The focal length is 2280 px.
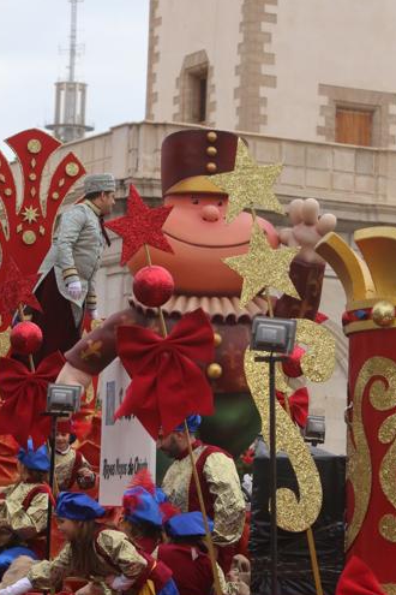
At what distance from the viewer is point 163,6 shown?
1714 inches

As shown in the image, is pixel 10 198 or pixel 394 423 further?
pixel 10 198

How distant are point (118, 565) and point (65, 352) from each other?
15.5ft

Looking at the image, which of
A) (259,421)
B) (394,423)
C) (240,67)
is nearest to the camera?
(394,423)

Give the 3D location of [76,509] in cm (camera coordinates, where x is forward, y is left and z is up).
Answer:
(975, 52, -90)

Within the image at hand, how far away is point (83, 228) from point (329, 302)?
56.8 ft

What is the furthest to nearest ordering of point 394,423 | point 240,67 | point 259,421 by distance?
point 240,67 → point 259,421 → point 394,423

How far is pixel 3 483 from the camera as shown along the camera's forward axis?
1353 cm

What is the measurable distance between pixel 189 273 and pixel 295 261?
62cm

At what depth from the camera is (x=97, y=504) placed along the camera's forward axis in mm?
10007

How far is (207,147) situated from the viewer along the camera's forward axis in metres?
12.7

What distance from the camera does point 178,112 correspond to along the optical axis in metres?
42.5

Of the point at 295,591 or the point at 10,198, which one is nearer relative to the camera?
the point at 295,591

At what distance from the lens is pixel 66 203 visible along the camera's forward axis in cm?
2849

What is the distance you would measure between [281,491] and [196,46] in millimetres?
33260

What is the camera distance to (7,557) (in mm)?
12184

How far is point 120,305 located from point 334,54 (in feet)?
41.4

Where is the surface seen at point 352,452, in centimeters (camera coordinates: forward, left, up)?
(965, -65, -65)

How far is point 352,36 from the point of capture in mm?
41459

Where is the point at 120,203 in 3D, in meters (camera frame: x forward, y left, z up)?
(31.09, 1.06, 1.28)

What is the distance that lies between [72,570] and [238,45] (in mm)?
31320

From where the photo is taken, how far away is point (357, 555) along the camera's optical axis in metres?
9.33

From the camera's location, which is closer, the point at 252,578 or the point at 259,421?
the point at 252,578
